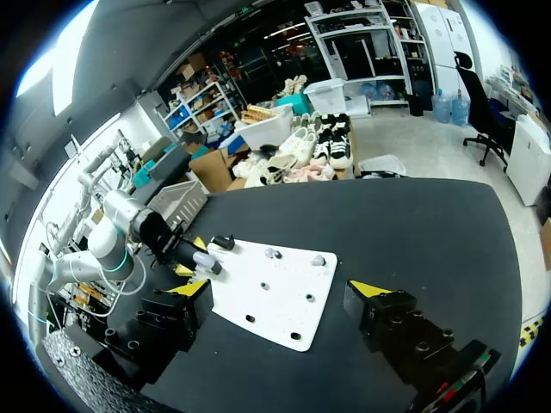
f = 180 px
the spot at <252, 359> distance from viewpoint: 21.2 cm
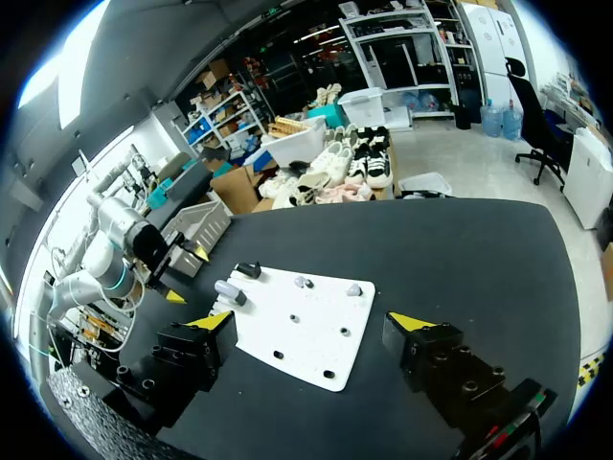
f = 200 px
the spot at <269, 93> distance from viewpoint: 289.7 cm
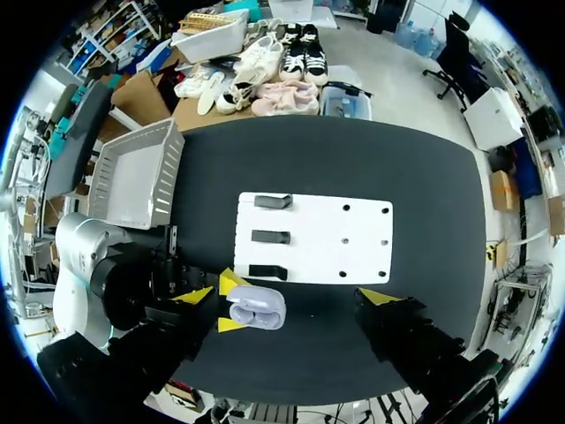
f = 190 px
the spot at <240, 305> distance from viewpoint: 14.3 cm
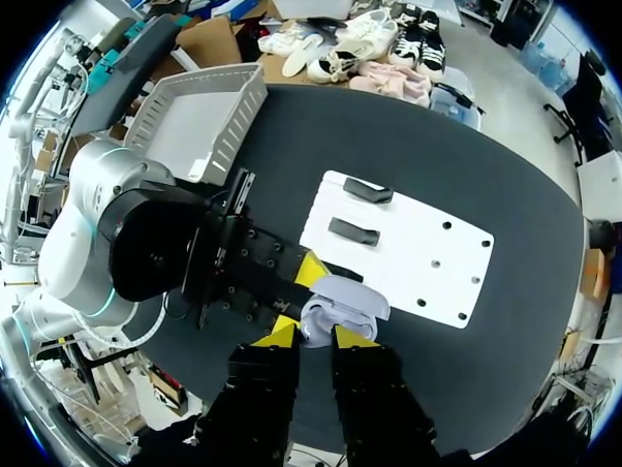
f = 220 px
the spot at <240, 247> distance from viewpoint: 14.5 cm
